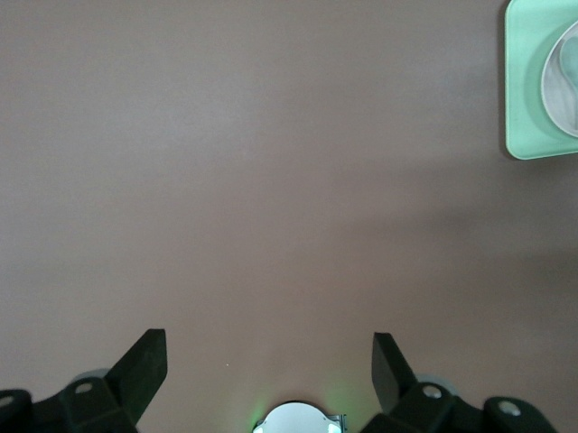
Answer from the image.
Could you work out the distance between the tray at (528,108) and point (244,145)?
48.8 cm.
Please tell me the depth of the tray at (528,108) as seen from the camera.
58.4 cm.
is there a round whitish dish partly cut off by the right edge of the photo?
yes, there is
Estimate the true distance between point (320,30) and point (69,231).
58.7 cm.
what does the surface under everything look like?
smooth, plain, brownish-grey
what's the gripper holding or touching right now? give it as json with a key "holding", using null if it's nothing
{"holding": null}
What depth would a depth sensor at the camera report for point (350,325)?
68.9 cm.
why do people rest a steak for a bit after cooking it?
so it keeps more of its juices
